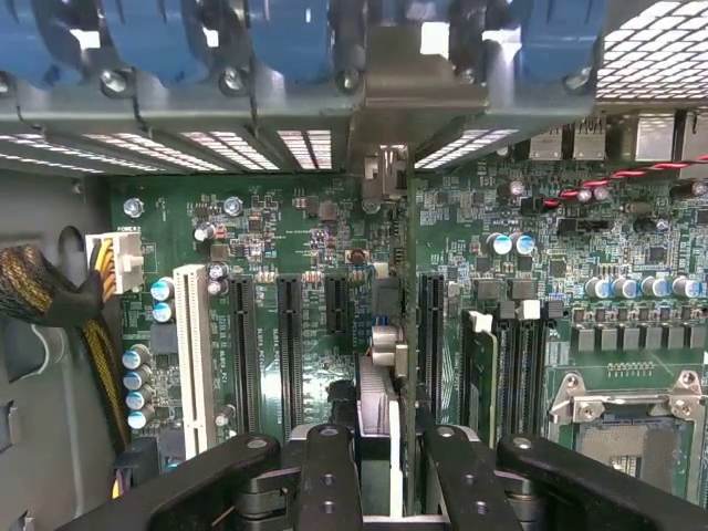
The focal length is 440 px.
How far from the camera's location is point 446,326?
7.66 inches

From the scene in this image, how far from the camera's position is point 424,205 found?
0.19m

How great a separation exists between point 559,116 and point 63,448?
192mm

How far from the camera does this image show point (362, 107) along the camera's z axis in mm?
79

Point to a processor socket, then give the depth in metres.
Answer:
[631,431], 0.203 metres

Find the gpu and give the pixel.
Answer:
(382, 387)

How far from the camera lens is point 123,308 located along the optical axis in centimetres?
18.8

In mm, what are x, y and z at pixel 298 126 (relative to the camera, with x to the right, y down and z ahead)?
(-11, -29, 87)

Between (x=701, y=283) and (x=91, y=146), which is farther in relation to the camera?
(x=701, y=283)

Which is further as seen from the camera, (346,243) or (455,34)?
(346,243)

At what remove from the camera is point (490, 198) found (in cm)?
18.8

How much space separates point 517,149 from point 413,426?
12.4cm

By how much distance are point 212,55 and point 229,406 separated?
6.26 inches

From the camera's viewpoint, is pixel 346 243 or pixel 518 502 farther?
pixel 346 243

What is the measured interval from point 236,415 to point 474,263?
0.13 metres

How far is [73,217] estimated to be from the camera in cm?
16.8

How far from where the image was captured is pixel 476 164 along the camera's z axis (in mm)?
186

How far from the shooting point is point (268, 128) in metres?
0.09

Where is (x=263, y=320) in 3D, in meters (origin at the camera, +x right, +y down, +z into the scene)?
(-0.039, 0.022, 0.191)
